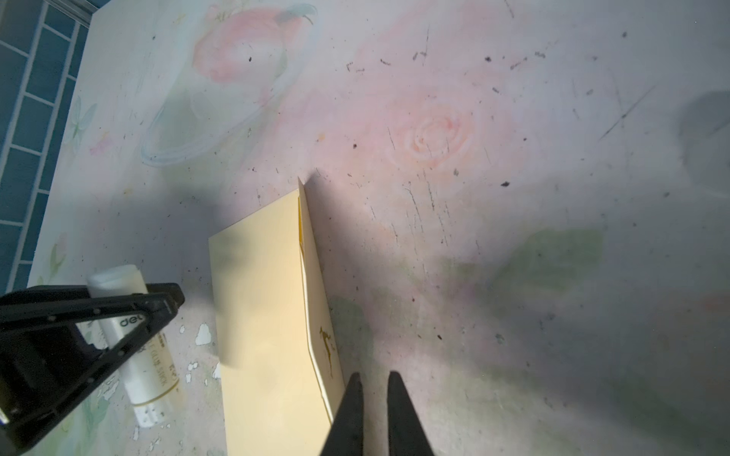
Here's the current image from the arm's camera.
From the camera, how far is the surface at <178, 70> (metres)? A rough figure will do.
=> The camera is 0.31 metres from the surface at <178, 70>.
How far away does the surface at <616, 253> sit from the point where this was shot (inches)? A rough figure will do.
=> 5 inches from the camera.
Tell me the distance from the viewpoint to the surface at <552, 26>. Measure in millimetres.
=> The surface at <552, 26> sits about 141 millimetres away.
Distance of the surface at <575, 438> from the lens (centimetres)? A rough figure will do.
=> The camera is 11 centimetres from the surface at <575, 438>.
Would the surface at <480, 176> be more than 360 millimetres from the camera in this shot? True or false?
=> False.
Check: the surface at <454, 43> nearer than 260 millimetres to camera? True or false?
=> True.
